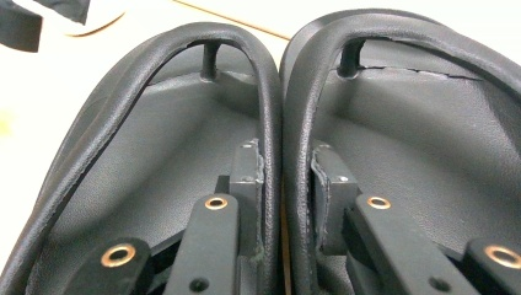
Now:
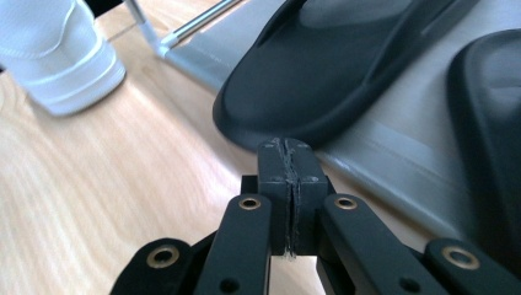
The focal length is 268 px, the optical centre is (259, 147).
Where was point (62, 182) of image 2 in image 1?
[92, 74]
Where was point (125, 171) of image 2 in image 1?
hidden
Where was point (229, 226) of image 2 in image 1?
on the gripper
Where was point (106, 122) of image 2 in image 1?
[118, 37]
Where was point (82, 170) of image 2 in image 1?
[107, 65]
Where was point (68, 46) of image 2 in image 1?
out of view
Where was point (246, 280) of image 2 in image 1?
on the gripper
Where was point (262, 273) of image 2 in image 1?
on the gripper
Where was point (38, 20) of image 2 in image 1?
out of view
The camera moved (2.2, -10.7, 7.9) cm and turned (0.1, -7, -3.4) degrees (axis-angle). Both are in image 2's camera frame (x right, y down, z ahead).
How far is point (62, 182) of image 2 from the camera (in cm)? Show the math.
In image 1: (92, 74)
Lens distortion: small
Corrected for the turn = (92, 74) rotated by (-0.1, 7, 3.4) degrees = (139, 71)
Shift in y = 71 - 182 = -111 px
Pixels from centre = 71 - 147 = -76 px
Depth = (focal length * move down - pixels from centre * move ahead) / shift = (268 * (-10.7) - (-76) * 7.9) / (-111) = (-2867.6 - (-600.4)) / (-111) = -2267.2 / (-111) = 20.4 cm
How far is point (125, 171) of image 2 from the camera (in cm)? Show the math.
In image 1: hidden, so can't triangulate
Depth by eye ≈ 19.4 cm
